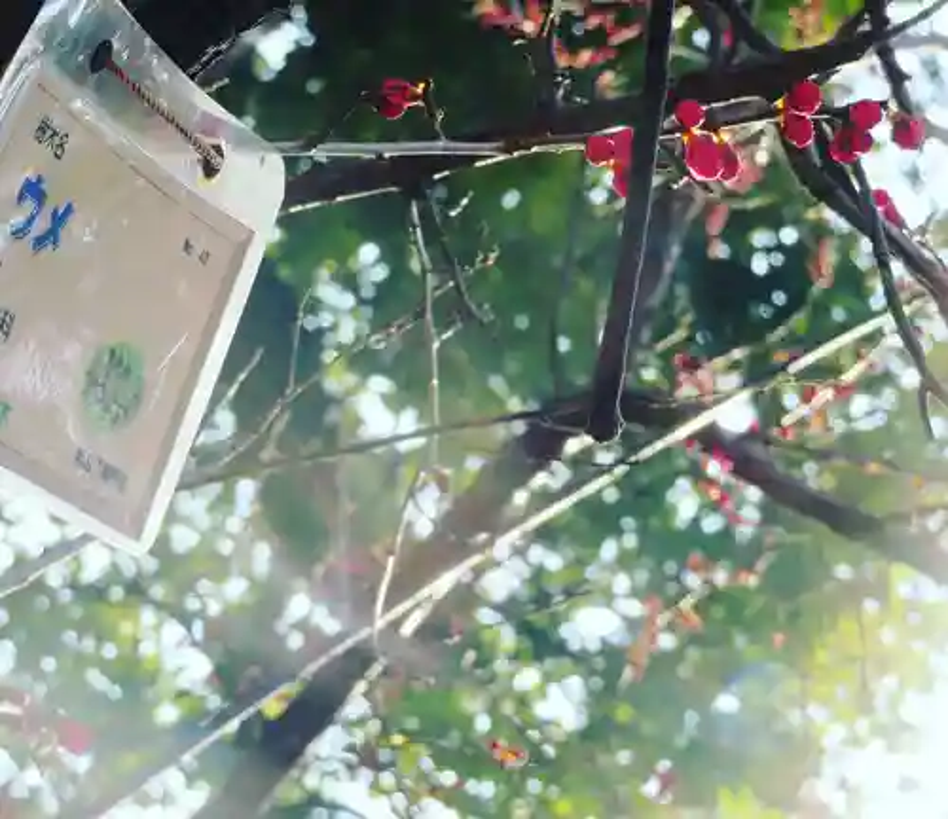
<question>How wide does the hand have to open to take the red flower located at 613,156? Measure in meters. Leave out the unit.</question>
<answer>0.011</answer>
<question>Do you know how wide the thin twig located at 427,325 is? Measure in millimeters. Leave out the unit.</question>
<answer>3</answer>
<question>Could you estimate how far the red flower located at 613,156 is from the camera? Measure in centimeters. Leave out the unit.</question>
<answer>42.3</answer>
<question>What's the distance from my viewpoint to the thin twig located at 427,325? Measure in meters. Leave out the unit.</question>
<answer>0.544</answer>
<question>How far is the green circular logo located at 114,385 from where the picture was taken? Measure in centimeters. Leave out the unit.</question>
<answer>31.5</answer>
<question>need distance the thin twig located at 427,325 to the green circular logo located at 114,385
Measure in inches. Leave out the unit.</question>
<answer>9.3</answer>
